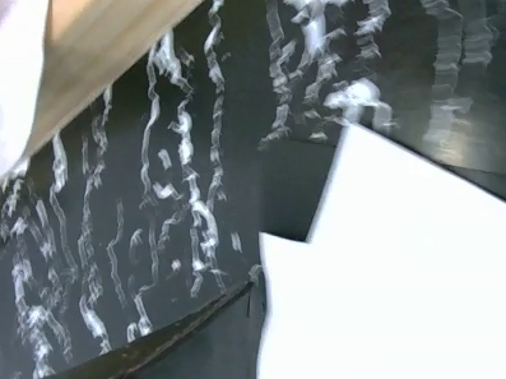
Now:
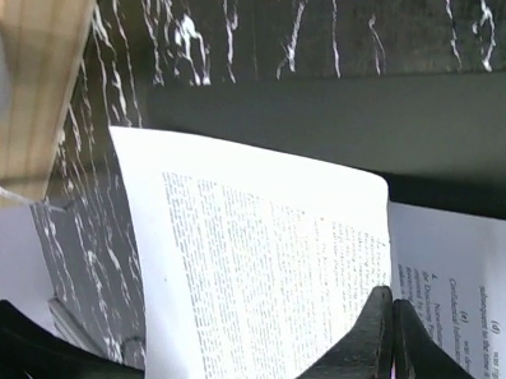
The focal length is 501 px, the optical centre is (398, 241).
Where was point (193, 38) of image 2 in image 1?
[364, 106]
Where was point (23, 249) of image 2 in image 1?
out of view
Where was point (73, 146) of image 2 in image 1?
[45, 183]
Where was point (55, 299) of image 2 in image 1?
out of view
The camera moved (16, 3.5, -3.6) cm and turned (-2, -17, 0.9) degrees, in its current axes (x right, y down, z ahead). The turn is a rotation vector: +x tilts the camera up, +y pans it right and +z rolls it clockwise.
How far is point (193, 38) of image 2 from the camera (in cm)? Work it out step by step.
Same point in image 1: (364, 106)
Lens distortion: small
Corrected for the turn = (364, 106) rotated by (2, 17, -0.9) degrees = (513, 83)
Parallax in x = 513 - 193 = 320 px
Pixels from centre = 513 - 398 = 115 px
Depth = (focal length * move right - pixels from centre * move ahead) / parallax = (501 * 16 - 115 * (-3.6)) / 320 = (8016 - (-414)) / 320 = 8430 / 320 = 26.3 cm
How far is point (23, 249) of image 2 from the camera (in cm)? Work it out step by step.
Same point in image 1: out of view, so can't triangulate
Depth by eye ~ 73.8 cm
